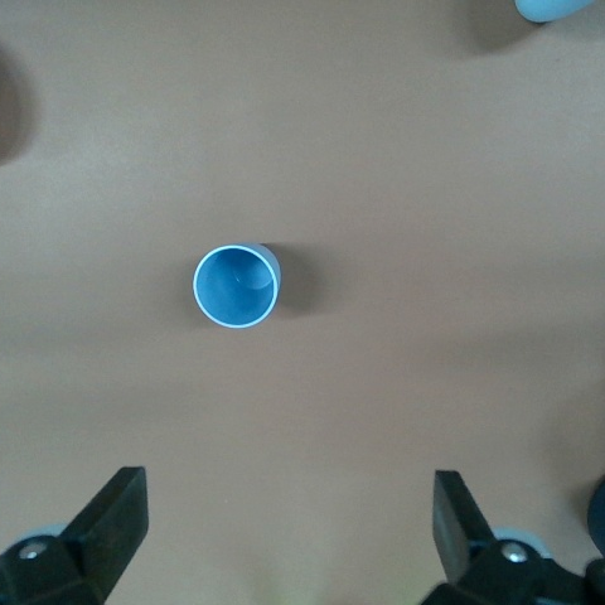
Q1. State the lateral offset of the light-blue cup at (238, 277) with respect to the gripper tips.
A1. Left: 0.086 meters.

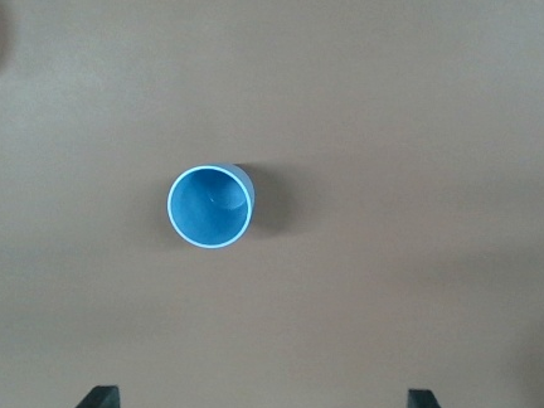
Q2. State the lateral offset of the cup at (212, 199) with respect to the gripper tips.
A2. Left: 0.087 meters.

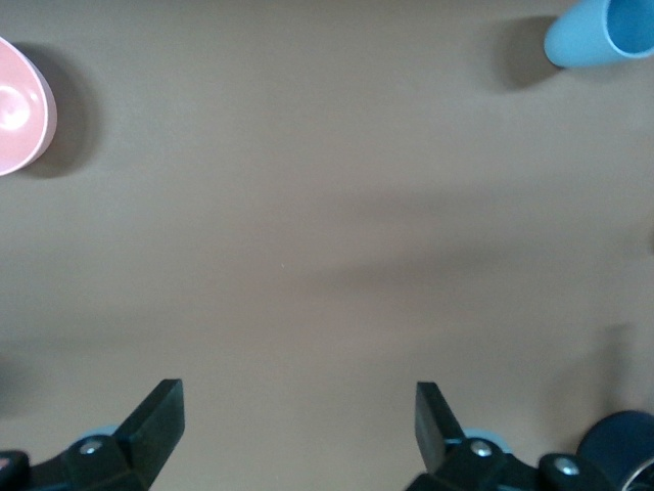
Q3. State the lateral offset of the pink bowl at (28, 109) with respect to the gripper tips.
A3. Left: 0.295 meters.

